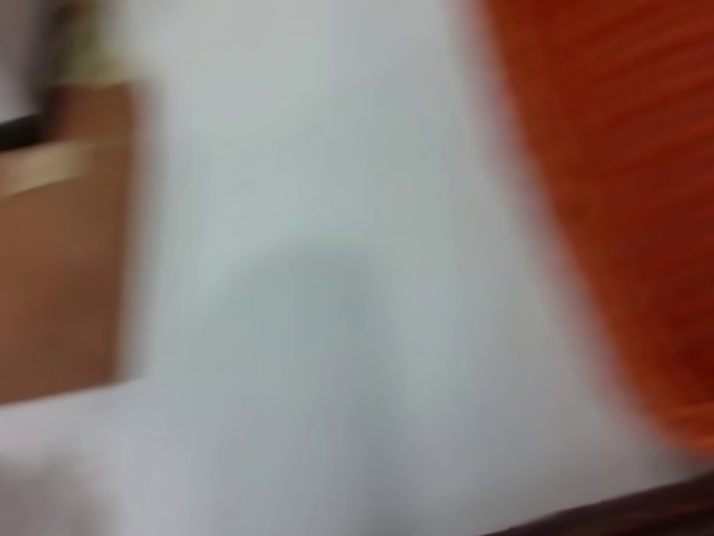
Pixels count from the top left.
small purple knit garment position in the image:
Small purple knit garment not found.
